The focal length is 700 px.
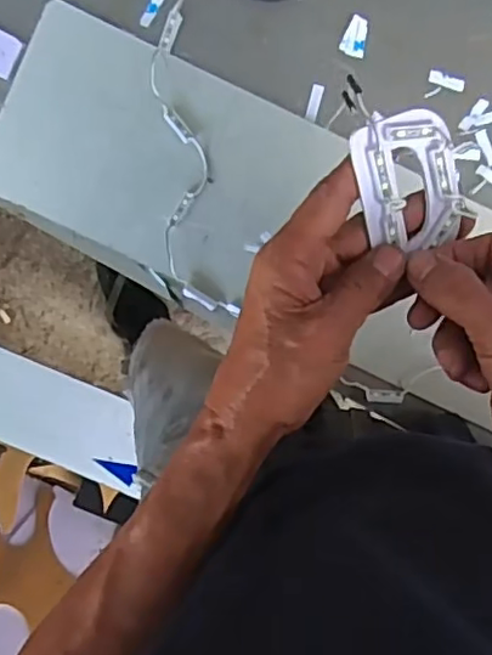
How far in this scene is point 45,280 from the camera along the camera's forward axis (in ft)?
4.245

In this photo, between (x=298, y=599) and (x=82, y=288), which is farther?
(x=82, y=288)

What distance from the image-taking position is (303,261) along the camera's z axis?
343 mm

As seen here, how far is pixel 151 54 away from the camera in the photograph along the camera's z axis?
493mm

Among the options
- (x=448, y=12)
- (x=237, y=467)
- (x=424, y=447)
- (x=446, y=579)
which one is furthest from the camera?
(x=448, y=12)

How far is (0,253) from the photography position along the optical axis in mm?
1298

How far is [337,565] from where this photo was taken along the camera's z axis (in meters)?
0.303

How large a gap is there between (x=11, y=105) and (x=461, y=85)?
0.313 metres

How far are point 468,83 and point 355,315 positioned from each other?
9.36 inches

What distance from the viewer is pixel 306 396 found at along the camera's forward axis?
1.119 ft

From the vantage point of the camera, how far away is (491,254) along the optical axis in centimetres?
34.8

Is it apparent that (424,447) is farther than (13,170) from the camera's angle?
No

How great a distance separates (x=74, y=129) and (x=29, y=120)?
32mm

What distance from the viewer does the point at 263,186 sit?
1.641 feet

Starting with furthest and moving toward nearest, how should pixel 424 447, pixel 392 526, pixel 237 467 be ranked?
pixel 424 447
pixel 237 467
pixel 392 526

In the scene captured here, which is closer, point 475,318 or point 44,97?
point 475,318

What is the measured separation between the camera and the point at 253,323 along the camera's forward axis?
0.345 metres

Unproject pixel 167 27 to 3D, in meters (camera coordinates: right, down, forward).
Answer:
(-0.054, -0.206, 0.493)

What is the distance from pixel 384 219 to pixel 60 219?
0.846ft

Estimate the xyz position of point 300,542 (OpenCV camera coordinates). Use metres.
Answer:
(0.025, 0.099, 0.319)

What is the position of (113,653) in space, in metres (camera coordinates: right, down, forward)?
(-0.063, 0.154, 0.331)

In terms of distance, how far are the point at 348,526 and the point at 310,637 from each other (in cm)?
6.3

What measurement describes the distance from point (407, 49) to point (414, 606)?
0.375 metres
